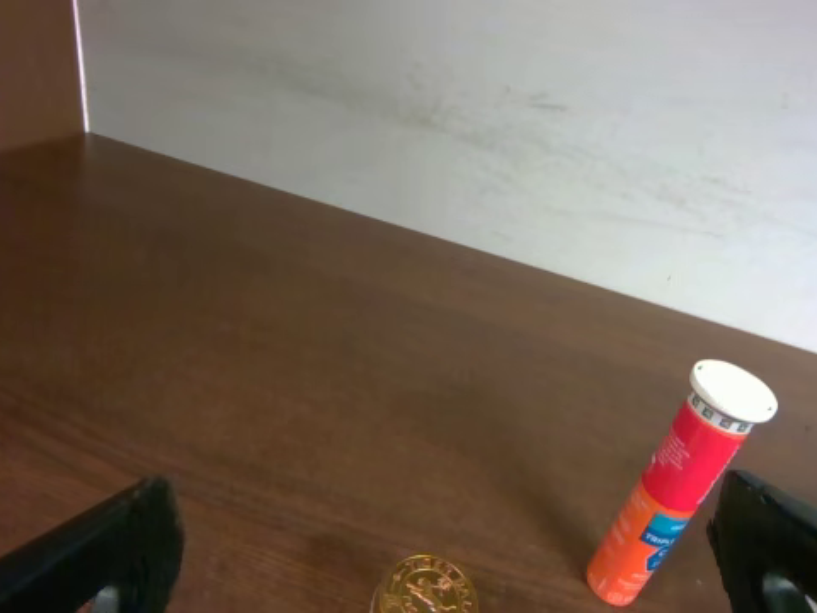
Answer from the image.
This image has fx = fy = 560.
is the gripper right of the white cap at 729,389 no
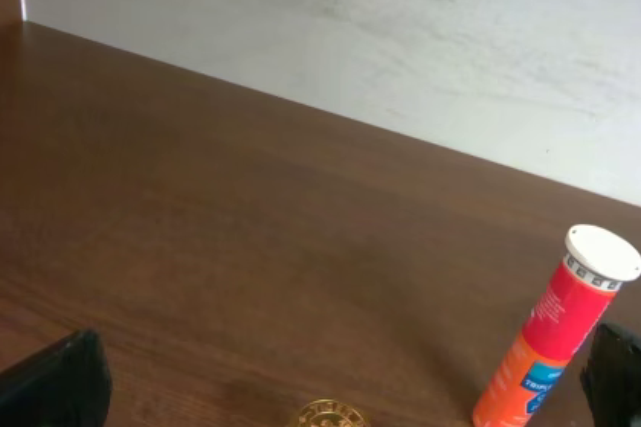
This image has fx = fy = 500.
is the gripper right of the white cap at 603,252 no
